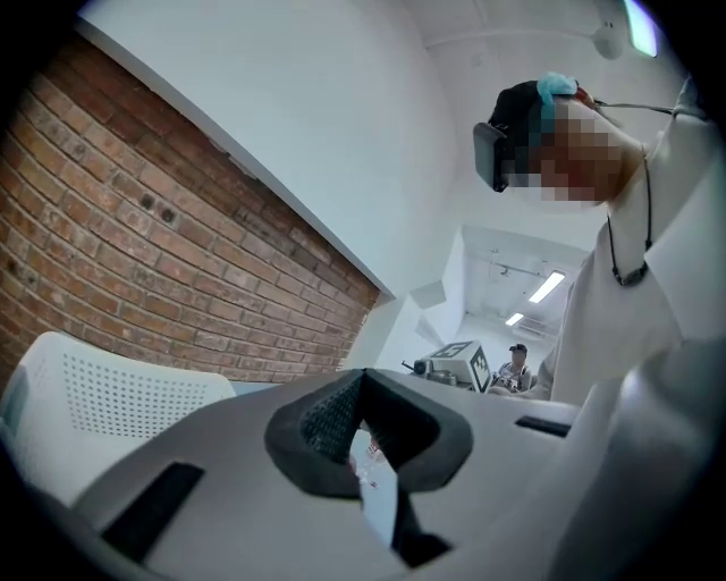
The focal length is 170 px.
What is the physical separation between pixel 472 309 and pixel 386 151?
220.46 inches

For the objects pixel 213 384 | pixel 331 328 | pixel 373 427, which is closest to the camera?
pixel 373 427

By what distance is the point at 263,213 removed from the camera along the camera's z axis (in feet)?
1.57

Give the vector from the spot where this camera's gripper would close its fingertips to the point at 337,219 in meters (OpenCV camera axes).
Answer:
(-0.091, -0.277, 0.433)

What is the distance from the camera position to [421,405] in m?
0.07

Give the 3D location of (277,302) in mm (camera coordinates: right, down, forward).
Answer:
(-320, 59, 604)

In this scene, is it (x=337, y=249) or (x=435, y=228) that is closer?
(x=337, y=249)

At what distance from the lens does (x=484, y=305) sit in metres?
4.25

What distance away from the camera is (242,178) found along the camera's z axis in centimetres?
39.1

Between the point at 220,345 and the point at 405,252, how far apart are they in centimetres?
96.3

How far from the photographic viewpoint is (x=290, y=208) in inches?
21.29

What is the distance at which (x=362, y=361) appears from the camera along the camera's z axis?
986 mm

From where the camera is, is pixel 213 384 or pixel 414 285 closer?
pixel 213 384

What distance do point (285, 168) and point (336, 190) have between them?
0.18 meters

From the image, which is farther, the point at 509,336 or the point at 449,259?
the point at 509,336

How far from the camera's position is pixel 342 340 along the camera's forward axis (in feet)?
3.18

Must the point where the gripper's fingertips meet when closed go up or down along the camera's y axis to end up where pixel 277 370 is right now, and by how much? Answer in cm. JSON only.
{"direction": "down", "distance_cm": 31.8}

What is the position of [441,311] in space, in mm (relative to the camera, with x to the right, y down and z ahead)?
(1044, 325, 2128)

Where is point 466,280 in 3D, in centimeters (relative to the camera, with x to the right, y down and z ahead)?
(237.7, -13.7, 355.9)

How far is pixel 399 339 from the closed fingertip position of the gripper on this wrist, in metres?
1.09

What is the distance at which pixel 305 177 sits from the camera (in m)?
0.41

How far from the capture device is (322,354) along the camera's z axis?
0.88 metres

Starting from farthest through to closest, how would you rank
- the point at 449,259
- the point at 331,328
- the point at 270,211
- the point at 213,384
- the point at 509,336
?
1. the point at 509,336
2. the point at 449,259
3. the point at 331,328
4. the point at 270,211
5. the point at 213,384

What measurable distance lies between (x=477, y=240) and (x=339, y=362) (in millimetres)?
1355

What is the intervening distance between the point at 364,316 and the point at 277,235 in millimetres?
718

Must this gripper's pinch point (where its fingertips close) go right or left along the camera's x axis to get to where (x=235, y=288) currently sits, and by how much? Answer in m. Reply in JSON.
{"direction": "left", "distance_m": 0.412}

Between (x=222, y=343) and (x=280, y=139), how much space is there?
2.094ft
